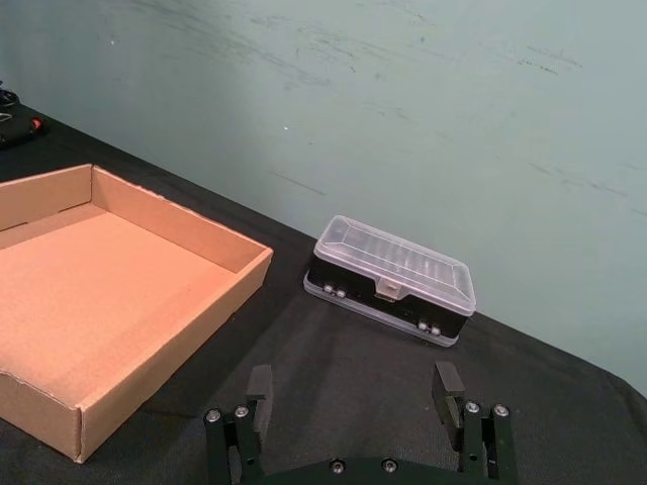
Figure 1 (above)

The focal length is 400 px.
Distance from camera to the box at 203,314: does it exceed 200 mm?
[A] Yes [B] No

A

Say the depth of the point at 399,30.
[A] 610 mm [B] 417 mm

A

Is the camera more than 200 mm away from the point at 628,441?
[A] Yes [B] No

A

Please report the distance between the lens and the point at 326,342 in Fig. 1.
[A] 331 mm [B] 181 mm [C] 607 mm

A

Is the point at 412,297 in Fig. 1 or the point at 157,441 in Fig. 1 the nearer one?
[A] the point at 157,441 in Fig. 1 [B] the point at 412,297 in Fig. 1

A

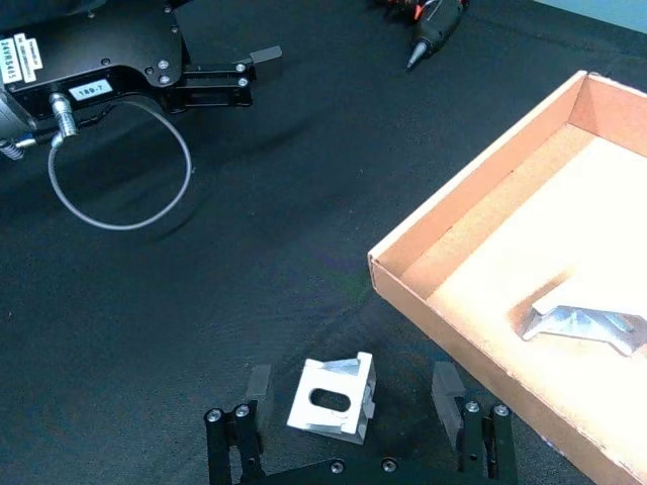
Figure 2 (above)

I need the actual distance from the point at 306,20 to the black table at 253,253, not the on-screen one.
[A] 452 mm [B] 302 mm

B

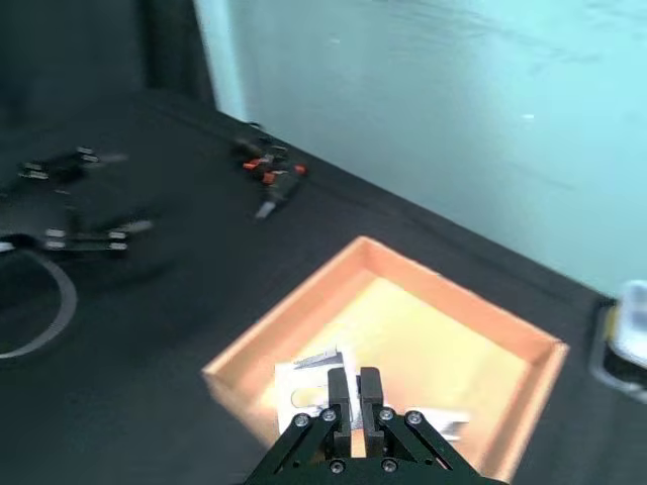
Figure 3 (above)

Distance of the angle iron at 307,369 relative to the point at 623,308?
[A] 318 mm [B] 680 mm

A

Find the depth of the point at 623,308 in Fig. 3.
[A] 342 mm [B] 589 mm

A

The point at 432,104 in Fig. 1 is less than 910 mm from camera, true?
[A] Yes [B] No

A

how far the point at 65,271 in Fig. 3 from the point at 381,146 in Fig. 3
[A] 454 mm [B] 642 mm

B

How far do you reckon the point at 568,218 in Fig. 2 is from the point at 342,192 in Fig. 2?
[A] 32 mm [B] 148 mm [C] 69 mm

B

